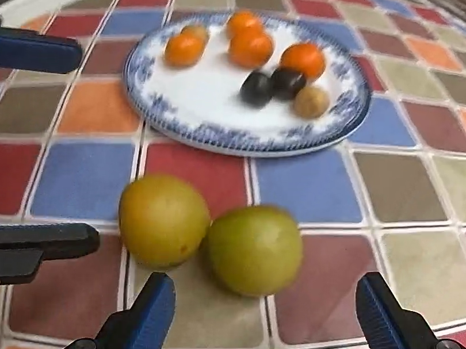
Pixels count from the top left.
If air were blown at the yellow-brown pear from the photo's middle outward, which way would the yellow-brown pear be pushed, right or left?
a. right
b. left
b
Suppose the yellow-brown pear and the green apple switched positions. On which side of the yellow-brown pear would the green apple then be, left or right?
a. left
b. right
a
